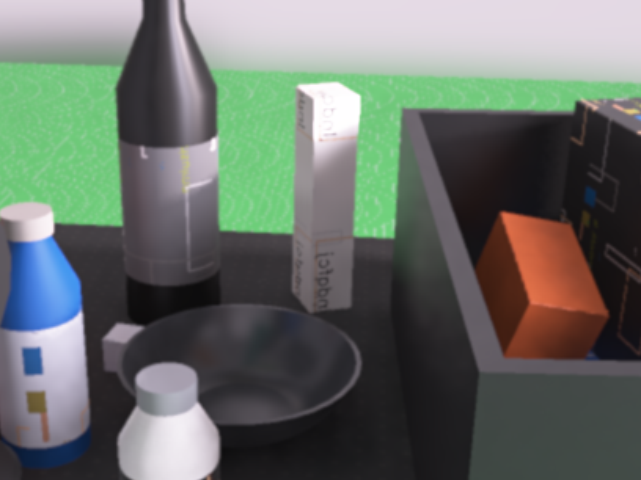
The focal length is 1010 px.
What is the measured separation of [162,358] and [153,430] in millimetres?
213

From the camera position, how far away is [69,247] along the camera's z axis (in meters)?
0.94

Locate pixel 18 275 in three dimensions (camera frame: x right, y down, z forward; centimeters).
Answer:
(-17.4, 2.0, 57.2)

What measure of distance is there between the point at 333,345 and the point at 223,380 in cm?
8.2

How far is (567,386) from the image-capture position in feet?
1.32

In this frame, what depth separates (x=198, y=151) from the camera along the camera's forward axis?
0.74 m

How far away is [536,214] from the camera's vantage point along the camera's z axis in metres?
0.79

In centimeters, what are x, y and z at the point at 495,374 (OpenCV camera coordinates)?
(6.9, 5.3, 39.9)

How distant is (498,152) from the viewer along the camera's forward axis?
0.77 m

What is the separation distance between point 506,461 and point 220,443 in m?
0.24

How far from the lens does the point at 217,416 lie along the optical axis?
667mm

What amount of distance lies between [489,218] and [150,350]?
11.19 inches

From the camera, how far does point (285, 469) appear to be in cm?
62.1

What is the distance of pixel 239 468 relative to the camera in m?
0.62
